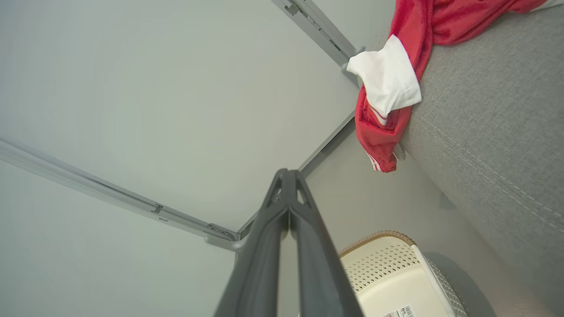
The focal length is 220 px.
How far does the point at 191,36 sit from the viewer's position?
0.659m

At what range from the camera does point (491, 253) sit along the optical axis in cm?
37.6

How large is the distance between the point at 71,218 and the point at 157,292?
1.244ft

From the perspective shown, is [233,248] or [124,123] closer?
[124,123]

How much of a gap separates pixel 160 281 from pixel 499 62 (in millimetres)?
975

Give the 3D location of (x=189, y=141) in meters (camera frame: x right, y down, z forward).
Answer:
(-0.360, -0.064, 0.844)

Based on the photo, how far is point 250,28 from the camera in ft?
2.170

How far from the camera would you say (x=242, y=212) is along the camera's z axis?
106.8 cm

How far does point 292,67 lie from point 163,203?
825 mm

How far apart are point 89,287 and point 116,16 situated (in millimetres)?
800

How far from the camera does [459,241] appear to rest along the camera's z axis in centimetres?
42.5

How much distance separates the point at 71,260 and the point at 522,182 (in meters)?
0.977

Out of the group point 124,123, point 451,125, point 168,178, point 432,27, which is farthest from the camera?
point 168,178

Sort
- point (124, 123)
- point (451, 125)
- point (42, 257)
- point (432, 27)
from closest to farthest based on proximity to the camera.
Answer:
point (451, 125) < point (432, 27) < point (42, 257) < point (124, 123)

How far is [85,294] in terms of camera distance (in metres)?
0.582

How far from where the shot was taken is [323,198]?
837 millimetres

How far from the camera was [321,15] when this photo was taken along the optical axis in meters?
0.656

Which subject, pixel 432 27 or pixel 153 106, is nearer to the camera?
pixel 432 27

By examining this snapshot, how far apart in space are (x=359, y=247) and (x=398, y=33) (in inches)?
15.40

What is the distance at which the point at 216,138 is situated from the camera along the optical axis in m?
0.846

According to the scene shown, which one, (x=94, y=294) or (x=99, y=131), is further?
(x=99, y=131)

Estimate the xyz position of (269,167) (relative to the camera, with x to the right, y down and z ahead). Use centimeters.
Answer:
(-4.8, 4.4, 94.0)

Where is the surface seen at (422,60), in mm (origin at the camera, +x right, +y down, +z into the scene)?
(177, -121, 263)
